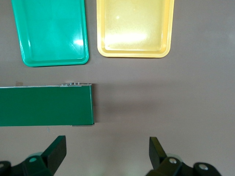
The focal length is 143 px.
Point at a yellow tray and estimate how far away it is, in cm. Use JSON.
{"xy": [167, 33], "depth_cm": 51.1}
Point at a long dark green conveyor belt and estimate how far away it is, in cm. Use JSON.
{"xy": [44, 105], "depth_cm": 51.5}
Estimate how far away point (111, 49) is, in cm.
54.0
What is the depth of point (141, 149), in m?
0.62
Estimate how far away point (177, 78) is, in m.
0.56
